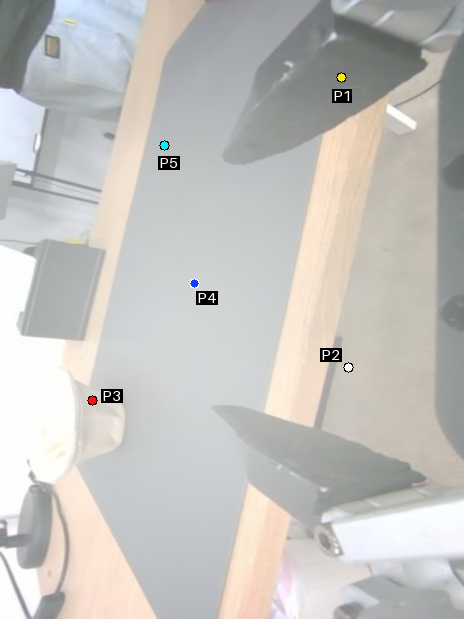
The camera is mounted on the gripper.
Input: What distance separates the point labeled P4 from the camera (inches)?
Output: about 14.0 inches
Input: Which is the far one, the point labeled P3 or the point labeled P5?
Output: the point labeled P5
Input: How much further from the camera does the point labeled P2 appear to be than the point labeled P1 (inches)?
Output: about 46.2 inches
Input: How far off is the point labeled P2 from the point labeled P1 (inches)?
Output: about 49.2 inches
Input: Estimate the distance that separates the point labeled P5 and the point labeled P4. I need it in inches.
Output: about 10.8 inches
